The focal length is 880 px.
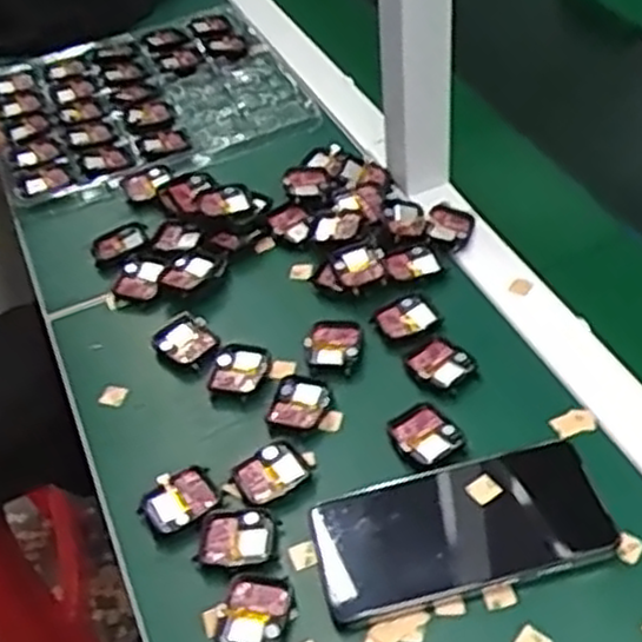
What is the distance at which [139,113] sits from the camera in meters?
0.843

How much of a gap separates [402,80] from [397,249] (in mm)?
127

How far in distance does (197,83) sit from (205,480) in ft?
1.588

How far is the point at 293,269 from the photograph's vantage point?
671mm

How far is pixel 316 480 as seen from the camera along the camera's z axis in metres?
0.538

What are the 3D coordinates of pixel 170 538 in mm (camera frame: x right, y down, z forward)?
(-89, 129, 522)

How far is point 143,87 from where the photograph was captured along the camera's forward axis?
2.871 ft

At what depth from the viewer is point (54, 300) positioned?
688 millimetres

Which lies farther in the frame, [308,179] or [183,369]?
[308,179]

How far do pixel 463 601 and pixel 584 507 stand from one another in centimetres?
8.8

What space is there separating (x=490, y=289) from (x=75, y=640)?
79.7 centimetres

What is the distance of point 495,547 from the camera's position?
0.484m

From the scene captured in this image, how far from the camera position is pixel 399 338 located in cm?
61.0

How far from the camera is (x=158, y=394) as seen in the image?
0.604 m

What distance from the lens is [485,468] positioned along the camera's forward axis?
1.720 feet

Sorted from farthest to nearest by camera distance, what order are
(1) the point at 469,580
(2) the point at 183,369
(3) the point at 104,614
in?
(3) the point at 104,614, (2) the point at 183,369, (1) the point at 469,580

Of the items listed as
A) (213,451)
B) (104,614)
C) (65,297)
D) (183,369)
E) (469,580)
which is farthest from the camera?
(104,614)

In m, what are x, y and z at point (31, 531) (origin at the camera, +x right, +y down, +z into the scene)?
(-0.462, 0.337, 1.415)

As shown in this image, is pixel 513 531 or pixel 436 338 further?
pixel 436 338

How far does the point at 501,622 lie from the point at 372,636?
0.069m

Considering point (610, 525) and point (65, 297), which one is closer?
point (610, 525)

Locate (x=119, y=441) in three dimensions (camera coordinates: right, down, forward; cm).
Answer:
(-13.1, 7.8, 57.5)

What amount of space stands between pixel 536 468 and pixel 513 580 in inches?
2.80
